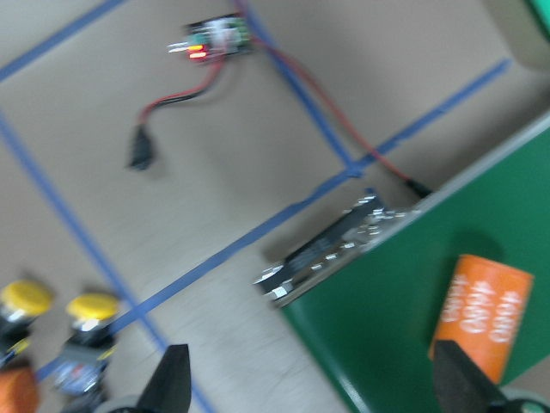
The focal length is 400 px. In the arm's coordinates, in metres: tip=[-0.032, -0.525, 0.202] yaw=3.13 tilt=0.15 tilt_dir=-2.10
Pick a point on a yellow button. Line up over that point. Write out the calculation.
Yellow button: at (27, 296)
Spot straight below the gripper: (282, 288)
Offset right in the picture ~ -0.208 m
Offset up in the picture ~ -0.008 m
Picture right, in the arm's axes = (cos(yaw), sin(yaw)) = (cos(3.13), sin(3.13)) = (-1.000, 0.012)
Picture up, in the arm's axes = (-sin(yaw), cos(yaw)) = (-0.012, -1.000)
Move = offset right * picture right + offset up * picture up = -0.208 * (-1.000, 0.012) + (-0.008) * (-0.012, -1.000) = (0.208, 0.006) m
Goal = tip + move = (-0.032, -0.525) + (0.208, 0.006) = (0.176, -0.519) m
Length of the move = sqrt(0.208**2 + 0.006**2) = 0.208 m
Lined up already (within 0.02 m)? 0.208 >= 0.02, so no
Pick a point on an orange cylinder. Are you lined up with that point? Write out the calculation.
Orange cylinder: at (487, 294)
Spot straight below the gripper: (282, 288)
Offset right in the picture ~ 0.148 m
Offset up in the picture ~ -0.005 m
Picture right, in the arm's axes = (cos(yaw), sin(yaw)) = (cos(3.13), sin(3.13)) = (-1.000, 0.012)
Picture up, in the arm's axes = (-sin(yaw), cos(yaw)) = (-0.012, -1.000)
Move = offset right * picture right + offset up * picture up = 0.148 * (-1.000, 0.012) + (-0.005) * (-0.012, -1.000) = (-0.148, 0.007) m
Goal = tip + move = (-0.032, -0.525) + (-0.148, 0.007) = (-0.180, -0.518) m
Length of the move = sqrt((-0.148)**2 + 0.007**2) = 0.148 m
Lined up (within 0.02 m)? 0.148 >= 0.02, so no
